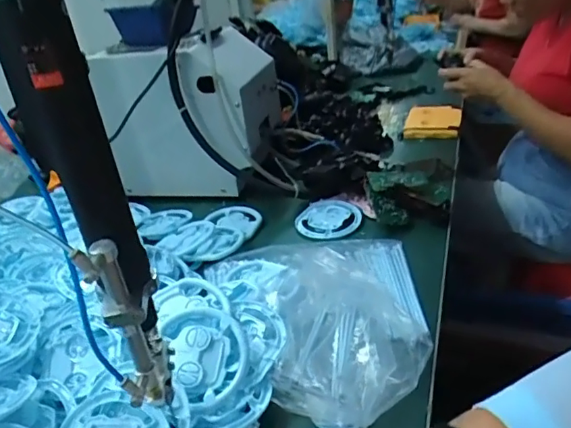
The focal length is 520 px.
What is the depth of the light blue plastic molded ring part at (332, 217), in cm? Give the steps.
Edges: (295, 220), (362, 220)
Actual span ≈ 11.0 cm
Span in the image = 362 - 295 = 67 px
Depth = focal length · actual span / span in the image = 520 · 11.0 / 67 = 85.4 cm
